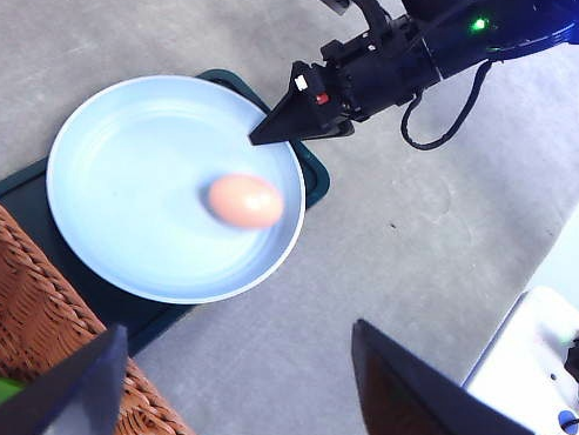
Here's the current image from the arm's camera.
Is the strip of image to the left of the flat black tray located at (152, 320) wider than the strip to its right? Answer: no
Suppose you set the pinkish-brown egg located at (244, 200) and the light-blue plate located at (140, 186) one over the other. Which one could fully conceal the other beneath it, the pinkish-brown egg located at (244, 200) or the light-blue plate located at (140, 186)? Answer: the light-blue plate
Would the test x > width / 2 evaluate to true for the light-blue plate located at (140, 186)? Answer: no
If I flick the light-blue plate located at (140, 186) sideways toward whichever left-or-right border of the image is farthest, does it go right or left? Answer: right
